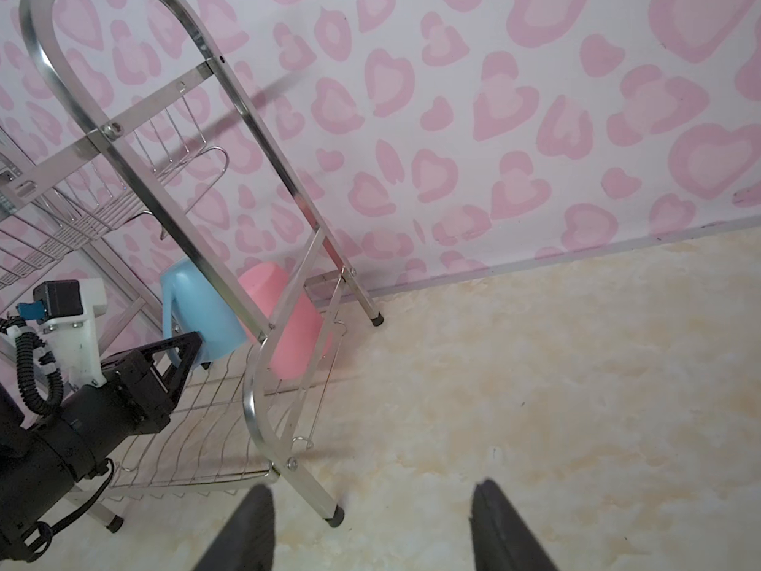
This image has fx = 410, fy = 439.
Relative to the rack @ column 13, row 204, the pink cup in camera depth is farther.
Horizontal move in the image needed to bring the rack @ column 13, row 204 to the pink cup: right.
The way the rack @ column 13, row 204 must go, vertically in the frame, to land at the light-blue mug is down.
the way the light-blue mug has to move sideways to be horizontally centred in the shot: right.
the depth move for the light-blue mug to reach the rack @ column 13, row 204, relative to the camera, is closer
